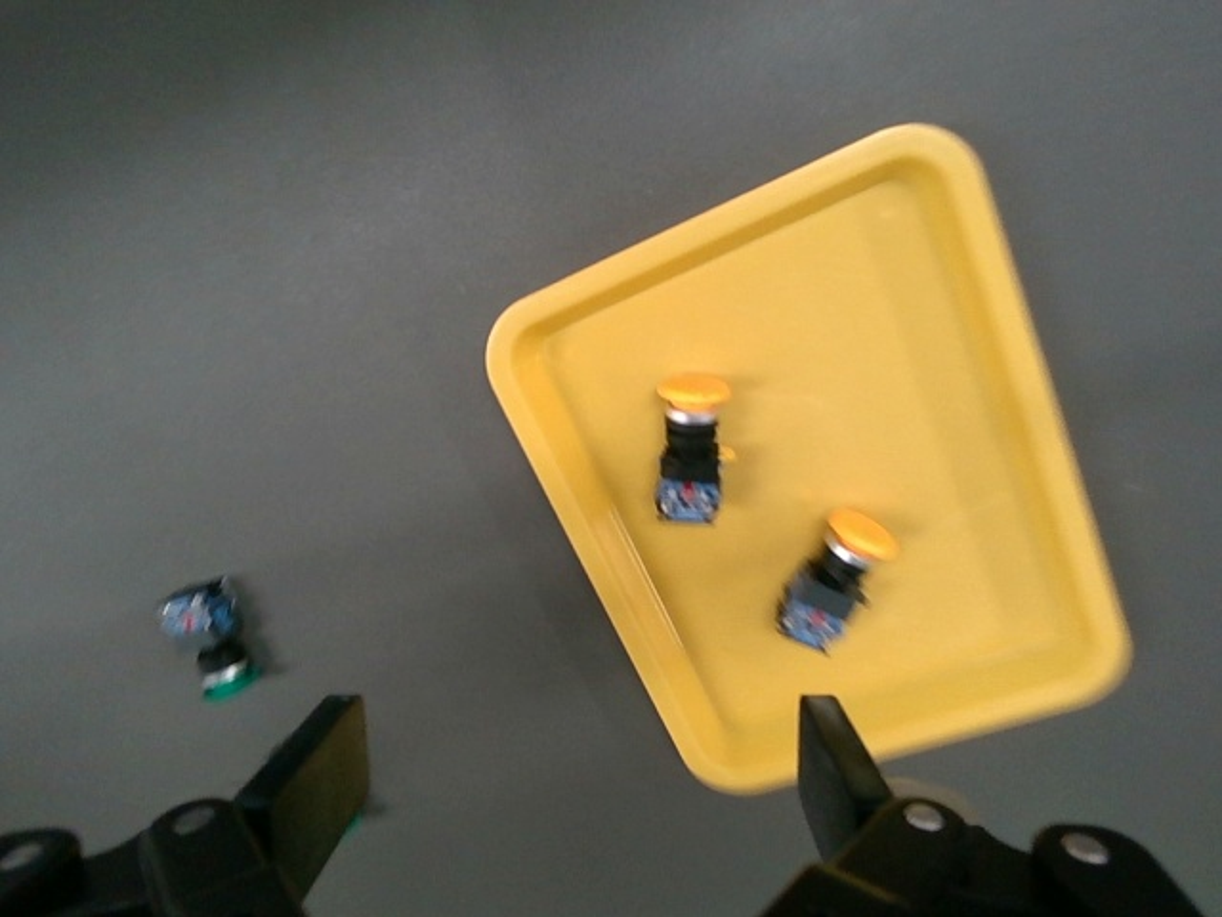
The yellow tray @ 850,295 is approximately 262 mm in width.
Looking through the camera, the yellow tray @ 850,295 is about 390 mm away.
The 3D distance between the yellow tray @ 850,295 and the orange-yellow-capped button @ 854,530 comes to 126 mm.
